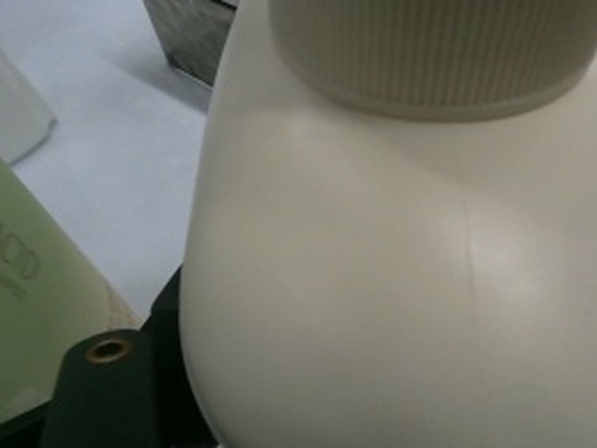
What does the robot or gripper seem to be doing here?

It seems to be reaching for or handling a capped container among other items.

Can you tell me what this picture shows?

A close-up of a pale plastic bottle with a ribbed cap, with a dark gripper part, a light green item with lettering and other objects on a whitish surface beside it.

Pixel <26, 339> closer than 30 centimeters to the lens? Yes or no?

Yes

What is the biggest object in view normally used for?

Holding liquid or other contents

